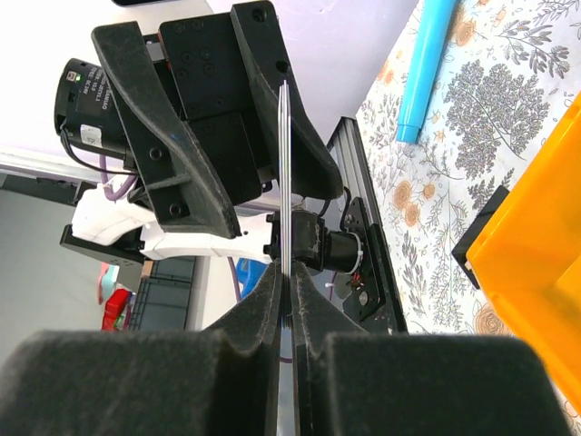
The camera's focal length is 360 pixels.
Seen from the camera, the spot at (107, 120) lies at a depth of 0.24 m.
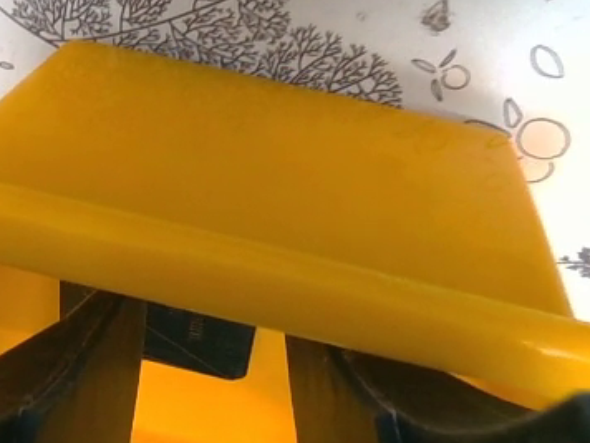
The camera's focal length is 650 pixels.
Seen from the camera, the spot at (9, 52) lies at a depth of 0.15 m.
